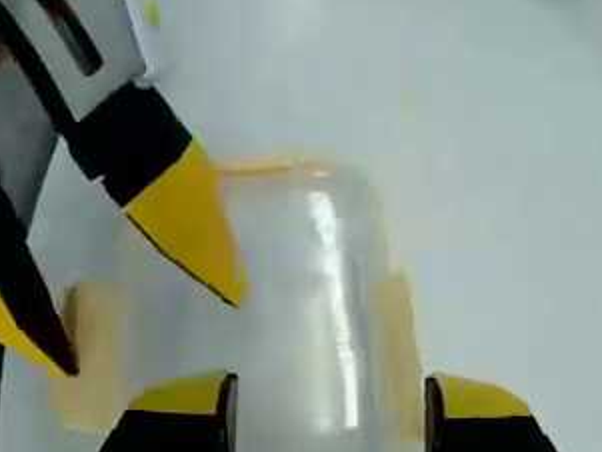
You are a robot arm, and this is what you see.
Prompt: Is the point at (341,73) nearer the camera than the point at (505,225), or is it the reverse?
Response: The point at (505,225)

Prompt: If you measured from the camera, would the point at (435,323) or the point at (177,165) be closer?
Response: The point at (177,165)

Prompt: Give an estimate of the distance between the container at (305,329) and the point at (341,73). [m]
Response: ~0.205 m

Prompt: closer to camera: the point at (513,345) or the point at (225,237)?
Response: The point at (225,237)

Prompt: Could you work out the distance between the point at (505,225) and the point at (123,59) (m)?
Response: ~0.233 m

Prompt: Roughly how far is the point at (513,345) from the point at (435,323) in the actual scene (m)?
Response: ~0.047 m

Prompt: Is the container at (305,329) less than 0.1 m away from where the picture was taken? Reply YES or NO.
Response: NO

Prompt: Say the depth of the point at (123,59). [m]
Response: ~0.085 m

